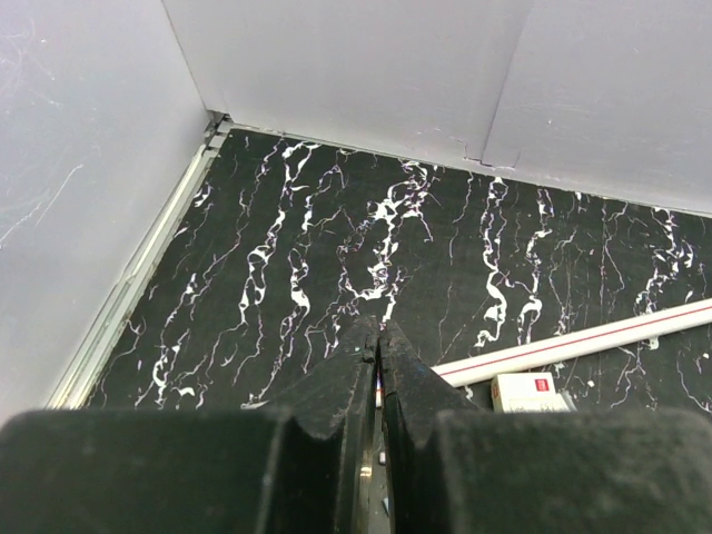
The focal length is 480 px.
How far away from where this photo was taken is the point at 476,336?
0.513m

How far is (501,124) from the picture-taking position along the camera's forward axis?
0.570 metres

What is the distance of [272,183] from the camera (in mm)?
629

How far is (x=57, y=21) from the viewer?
17.28 inches

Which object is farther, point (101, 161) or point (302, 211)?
point (302, 211)

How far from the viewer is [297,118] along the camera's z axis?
656 mm

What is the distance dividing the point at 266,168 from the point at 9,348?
0.342 meters

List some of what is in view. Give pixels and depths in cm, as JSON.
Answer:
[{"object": "black marbled table", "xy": [288, 245], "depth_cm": 58.0}]

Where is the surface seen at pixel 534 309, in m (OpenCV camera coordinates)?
(0.201, 0.048, 0.526)

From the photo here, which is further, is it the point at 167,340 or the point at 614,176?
the point at 614,176

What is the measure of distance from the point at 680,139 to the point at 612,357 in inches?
10.28

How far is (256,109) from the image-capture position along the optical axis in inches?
26.29

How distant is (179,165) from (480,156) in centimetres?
41.0

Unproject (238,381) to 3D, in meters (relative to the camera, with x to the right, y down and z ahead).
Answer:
(-0.119, 0.117, 0.499)

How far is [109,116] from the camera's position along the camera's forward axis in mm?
530

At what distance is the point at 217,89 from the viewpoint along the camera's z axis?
2.165ft

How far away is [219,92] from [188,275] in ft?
0.873

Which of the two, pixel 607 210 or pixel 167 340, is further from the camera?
pixel 607 210
